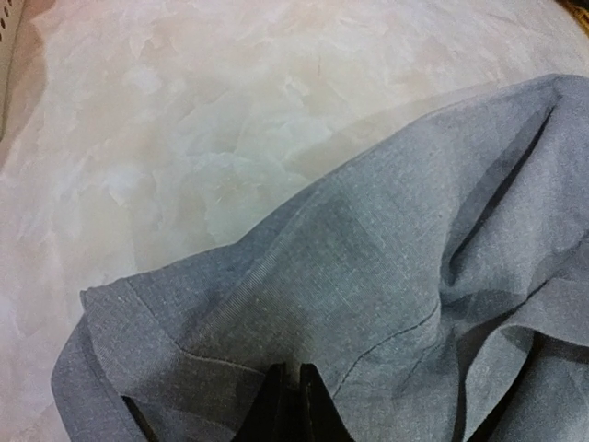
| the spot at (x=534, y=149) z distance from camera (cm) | 13.0 |
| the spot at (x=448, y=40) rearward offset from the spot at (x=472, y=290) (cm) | 6.8 |
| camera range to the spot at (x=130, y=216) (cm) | 12.2 |
